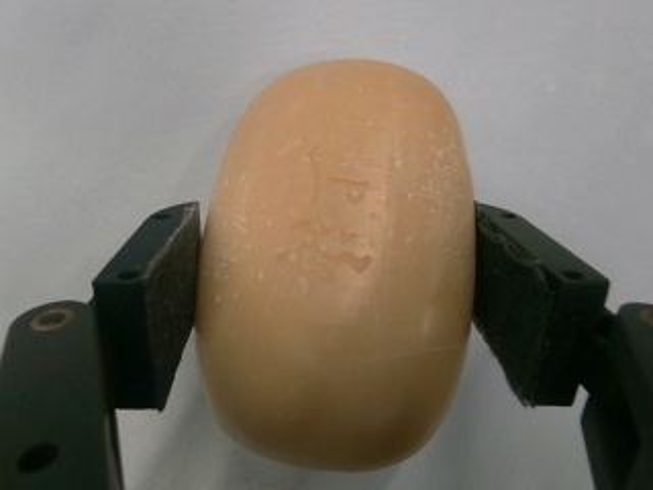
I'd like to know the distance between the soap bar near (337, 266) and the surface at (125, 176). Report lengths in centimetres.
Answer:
8.0 cm.
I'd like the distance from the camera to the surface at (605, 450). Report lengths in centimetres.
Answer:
6.9 cm.
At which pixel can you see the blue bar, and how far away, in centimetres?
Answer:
Not in this picture.
